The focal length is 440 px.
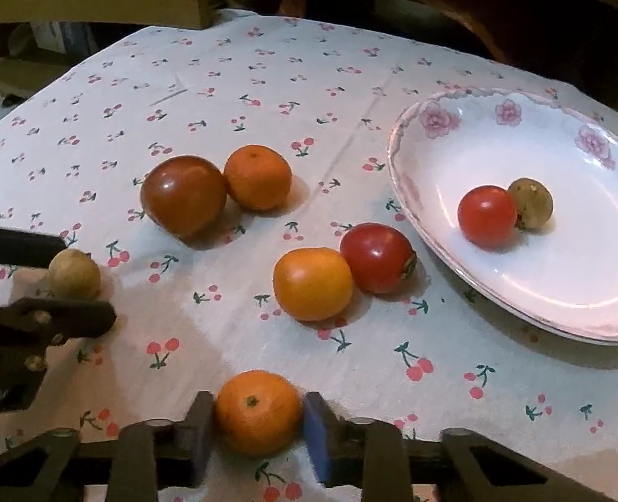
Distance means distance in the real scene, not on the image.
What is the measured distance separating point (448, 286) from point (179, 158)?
0.473 ft

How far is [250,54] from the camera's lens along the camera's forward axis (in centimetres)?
35.6

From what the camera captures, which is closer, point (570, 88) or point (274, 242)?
point (274, 242)

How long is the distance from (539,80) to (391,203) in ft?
0.719

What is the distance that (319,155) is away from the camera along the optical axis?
0.865 ft

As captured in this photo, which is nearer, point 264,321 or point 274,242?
point 264,321

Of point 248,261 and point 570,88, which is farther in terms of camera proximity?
point 570,88

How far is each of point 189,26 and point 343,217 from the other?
308mm

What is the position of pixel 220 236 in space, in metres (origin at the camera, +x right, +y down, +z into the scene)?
(-0.045, -0.008, 0.223)

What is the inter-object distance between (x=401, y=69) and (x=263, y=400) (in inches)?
11.68

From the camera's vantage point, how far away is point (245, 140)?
273 mm

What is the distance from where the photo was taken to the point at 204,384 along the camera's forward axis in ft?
0.562

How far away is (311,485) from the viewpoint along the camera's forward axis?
0.145 metres

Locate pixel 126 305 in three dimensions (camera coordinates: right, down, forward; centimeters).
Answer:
(-8.7, 2.5, 19.6)

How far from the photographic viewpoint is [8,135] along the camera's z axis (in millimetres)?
292

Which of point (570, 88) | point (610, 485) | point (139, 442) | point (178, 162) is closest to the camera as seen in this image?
point (139, 442)

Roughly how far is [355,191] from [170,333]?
126 millimetres

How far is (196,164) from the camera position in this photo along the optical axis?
0.678 feet

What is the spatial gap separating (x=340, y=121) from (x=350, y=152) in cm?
3.4

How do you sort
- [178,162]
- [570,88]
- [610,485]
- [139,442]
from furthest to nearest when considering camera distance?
[570,88] → [178,162] → [610,485] → [139,442]

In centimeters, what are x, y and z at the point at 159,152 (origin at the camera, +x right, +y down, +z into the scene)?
(-9.5, -6.5, 26.9)

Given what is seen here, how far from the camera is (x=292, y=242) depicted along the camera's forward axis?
22.0 cm

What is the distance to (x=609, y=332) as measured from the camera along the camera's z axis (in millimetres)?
151
